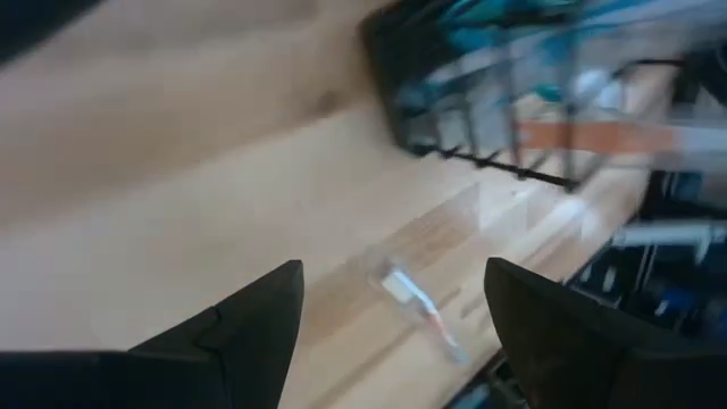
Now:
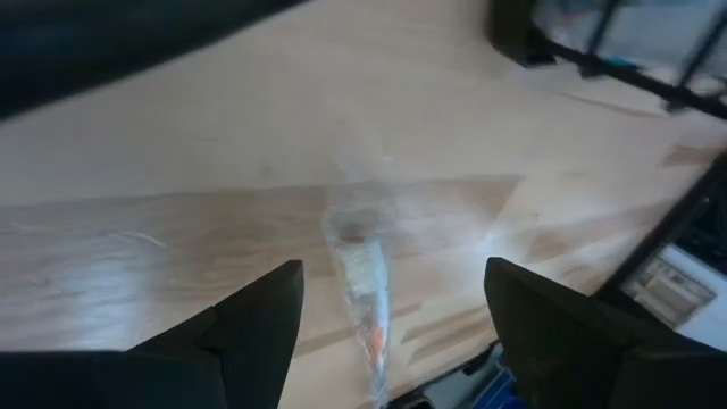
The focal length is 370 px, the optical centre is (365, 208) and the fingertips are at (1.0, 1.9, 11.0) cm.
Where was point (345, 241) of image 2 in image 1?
[379, 278]
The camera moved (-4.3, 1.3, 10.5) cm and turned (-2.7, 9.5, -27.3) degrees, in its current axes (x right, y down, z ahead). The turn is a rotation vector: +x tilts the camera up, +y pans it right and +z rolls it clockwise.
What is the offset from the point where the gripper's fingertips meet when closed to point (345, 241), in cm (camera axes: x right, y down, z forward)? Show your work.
Match in image 1: (379, 278)
Lens distortion: small
Without the rotation = (379, 278) rotated by (2.7, -9.5, 27.3) degrees = (290, 246)
Disparity in x = 290 - 345 = -55 px
Pixels from centre = 290 - 365 = -75 px
Depth = (focal length * move right - pixels from centre * move ahead) / disparity = (370 * (-4.3) - (-75) * 10.5) / (-55) = (-1591 - (-787.5)) / (-55) = -803.5 / (-55) = 14.6 cm
Right of the camera = (x - centre x) * depth / focal length = (345 - 365) * 14.6 / 370 = -0.8 cm
Down from the camera = (y - centre y) * depth / focal length = (241 - 208) * 14.6 / 370 = 1.3 cm
Offset = (right, down, depth) - fingertips = (-0.8, 1.3, 14.6) - (1.0, 1.9, 11.0) = (-1.8, -0.6, 3.6) cm
Between the fingers? no
